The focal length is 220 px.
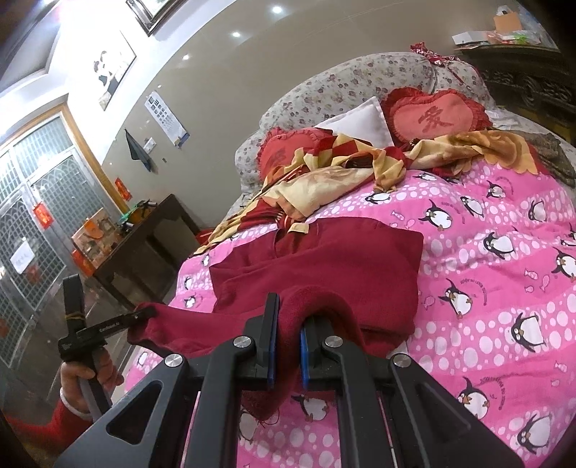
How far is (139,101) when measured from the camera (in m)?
1.234

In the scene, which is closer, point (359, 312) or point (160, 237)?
point (359, 312)

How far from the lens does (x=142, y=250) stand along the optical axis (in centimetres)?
222.9

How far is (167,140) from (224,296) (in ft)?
5.331

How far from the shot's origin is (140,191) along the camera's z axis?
189.4 cm

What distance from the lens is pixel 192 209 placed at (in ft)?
6.146

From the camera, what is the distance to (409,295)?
0.220m

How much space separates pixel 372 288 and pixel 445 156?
13.74 inches

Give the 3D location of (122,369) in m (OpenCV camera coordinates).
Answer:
(-1.665, 1.276, 1.463)

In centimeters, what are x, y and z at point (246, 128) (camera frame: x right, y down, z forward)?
(-27.3, -73.6, 128.9)

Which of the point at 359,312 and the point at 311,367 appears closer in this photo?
the point at 311,367

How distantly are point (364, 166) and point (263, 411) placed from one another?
47.7 centimetres

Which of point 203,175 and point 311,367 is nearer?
point 311,367

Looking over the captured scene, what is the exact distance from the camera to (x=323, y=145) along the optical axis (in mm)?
563

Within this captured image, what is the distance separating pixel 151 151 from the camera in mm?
1548

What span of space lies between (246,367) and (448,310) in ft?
0.839

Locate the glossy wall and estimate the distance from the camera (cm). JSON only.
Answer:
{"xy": [215, 72], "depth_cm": 105.4}

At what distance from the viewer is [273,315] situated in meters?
0.095
